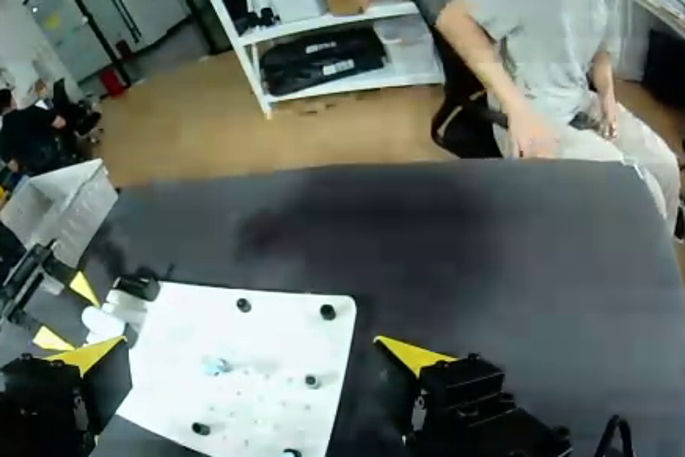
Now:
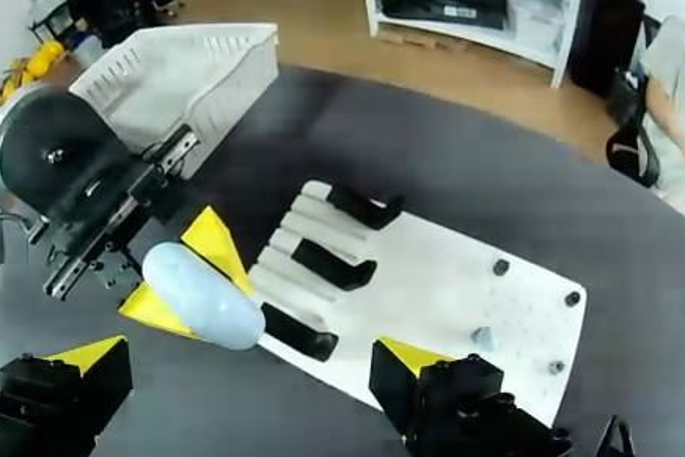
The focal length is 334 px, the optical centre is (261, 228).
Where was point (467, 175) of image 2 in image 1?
[232, 235]
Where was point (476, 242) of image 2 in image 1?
[228, 290]
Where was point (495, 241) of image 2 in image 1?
[243, 282]
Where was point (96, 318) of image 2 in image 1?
hidden
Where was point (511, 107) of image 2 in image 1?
[407, 138]
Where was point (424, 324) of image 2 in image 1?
[183, 364]
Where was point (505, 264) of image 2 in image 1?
[244, 302]
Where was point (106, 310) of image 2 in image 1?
hidden
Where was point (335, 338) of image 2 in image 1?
hidden
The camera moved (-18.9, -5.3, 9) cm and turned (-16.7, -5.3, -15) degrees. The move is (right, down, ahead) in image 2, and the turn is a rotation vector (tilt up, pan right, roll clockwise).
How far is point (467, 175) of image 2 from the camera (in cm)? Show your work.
In image 1: (232, 235)
Lens distortion: too large to triangulate
Depth ≈ 28.2 cm
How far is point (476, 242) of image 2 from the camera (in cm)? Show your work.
In image 1: (228, 290)
Lens distortion: too large to triangulate
Depth ≈ 24.1 cm
